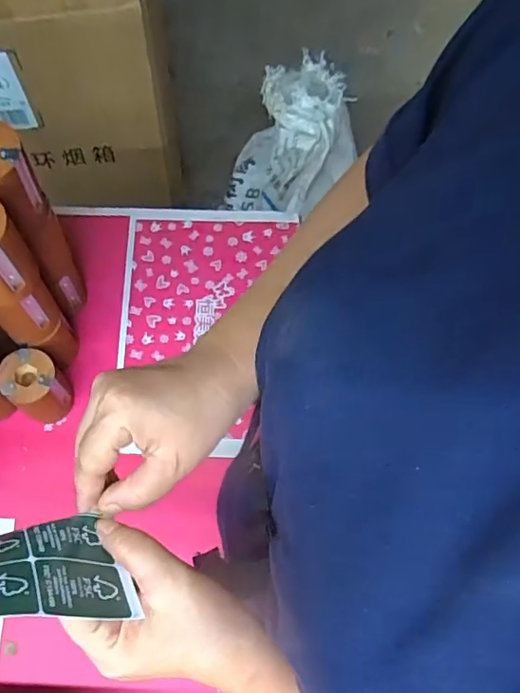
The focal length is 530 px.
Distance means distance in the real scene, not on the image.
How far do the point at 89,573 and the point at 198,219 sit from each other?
76.1 centimetres

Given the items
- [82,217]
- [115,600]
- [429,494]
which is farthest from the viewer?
[82,217]

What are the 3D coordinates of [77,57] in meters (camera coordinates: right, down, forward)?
(-0.317, -0.459, 0.988)

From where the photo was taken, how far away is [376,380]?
0.637 feet

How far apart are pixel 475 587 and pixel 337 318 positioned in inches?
4.29

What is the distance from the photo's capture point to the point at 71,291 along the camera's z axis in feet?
2.636

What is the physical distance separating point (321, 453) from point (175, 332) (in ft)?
2.171

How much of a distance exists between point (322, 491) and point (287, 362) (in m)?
0.059

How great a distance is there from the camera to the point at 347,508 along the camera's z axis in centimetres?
19.1

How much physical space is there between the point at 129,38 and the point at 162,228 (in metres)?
0.308

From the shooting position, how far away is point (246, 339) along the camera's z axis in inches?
11.69

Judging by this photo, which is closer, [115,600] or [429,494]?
[429,494]

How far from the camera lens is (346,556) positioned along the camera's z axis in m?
0.184

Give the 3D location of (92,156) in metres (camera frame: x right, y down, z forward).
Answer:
(-0.355, -0.363, 1.169)

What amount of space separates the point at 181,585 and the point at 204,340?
0.435 ft

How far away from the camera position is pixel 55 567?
0.736ft

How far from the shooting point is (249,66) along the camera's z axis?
1841 mm

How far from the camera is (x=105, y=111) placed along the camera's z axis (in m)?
1.092

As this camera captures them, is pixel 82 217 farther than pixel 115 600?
Yes

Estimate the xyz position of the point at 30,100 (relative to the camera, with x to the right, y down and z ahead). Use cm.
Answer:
(-42.6, -42.3, 104.5)

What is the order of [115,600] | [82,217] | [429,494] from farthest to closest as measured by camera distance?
[82,217] → [115,600] → [429,494]

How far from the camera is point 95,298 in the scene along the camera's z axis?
0.874 metres
